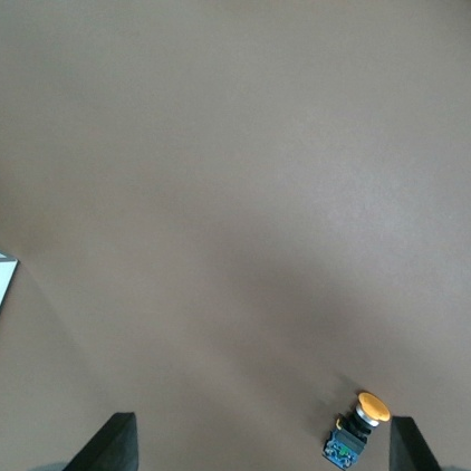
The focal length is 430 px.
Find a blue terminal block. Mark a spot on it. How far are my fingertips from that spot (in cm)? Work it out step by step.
Where the fingertips would meet: pixel (267, 426), depth ≈ 16.4 cm
Blue terminal block: pixel (344, 447), depth ≈ 46.0 cm
Forward = object depth − fingertip depth = 46.0 − 16.4 = 29.6 cm
Right of the fingertips ≈ 6.2 cm
Down from the fingertips ≈ 13.0 cm
Distance = √(forward² + right² + down²) = √(29.6² + 6.2² + 13.0²) = 32.9 cm
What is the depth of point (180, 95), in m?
0.488
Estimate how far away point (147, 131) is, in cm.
49.6
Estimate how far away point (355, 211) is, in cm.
47.0
